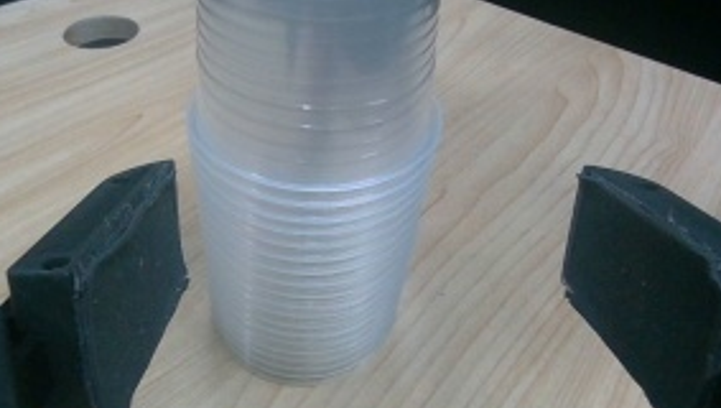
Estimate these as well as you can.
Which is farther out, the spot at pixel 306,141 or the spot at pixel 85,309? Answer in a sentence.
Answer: The spot at pixel 306,141 is more distant.
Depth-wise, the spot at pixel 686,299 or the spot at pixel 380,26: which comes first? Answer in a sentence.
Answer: The spot at pixel 686,299 is nearer the lens.
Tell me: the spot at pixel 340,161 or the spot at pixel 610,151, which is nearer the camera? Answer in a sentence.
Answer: The spot at pixel 340,161 is closer.
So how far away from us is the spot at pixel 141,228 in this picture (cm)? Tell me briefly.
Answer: Approximately 8.1 centimetres.
